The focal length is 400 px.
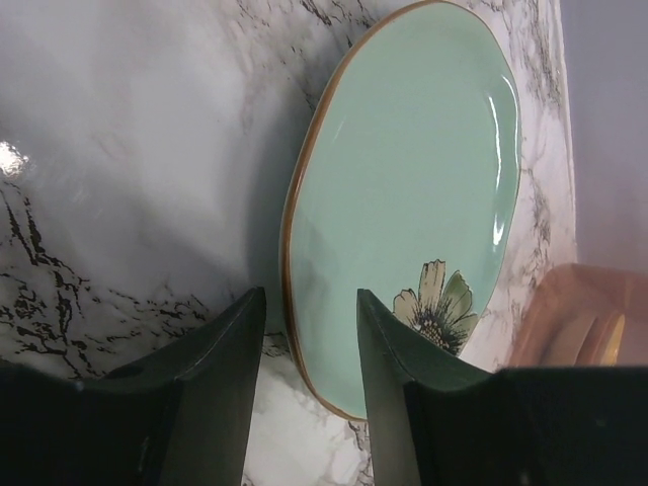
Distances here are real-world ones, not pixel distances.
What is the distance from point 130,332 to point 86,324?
0.042 feet

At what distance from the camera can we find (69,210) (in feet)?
0.334

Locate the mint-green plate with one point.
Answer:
(404, 203)

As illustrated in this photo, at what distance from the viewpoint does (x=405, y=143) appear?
18.4 centimetres

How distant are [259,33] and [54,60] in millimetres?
62

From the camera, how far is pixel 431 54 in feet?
0.569

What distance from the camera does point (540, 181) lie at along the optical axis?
1.200 ft

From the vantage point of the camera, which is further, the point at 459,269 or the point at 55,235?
the point at 459,269

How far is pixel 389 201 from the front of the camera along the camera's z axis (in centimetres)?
18.6

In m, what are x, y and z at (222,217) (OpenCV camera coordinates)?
(-0.035, -0.010, 0.134)

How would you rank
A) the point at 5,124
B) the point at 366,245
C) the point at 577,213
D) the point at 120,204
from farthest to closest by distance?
the point at 577,213 → the point at 366,245 → the point at 120,204 → the point at 5,124

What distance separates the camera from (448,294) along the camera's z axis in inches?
9.88

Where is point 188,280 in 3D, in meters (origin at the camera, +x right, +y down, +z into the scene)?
(-0.045, 0.011, 0.130)

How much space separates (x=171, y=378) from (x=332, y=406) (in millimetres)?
110

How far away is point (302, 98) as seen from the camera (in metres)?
0.147

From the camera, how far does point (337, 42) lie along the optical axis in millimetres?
154

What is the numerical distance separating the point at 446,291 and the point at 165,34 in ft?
0.666

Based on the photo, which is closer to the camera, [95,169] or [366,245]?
[95,169]
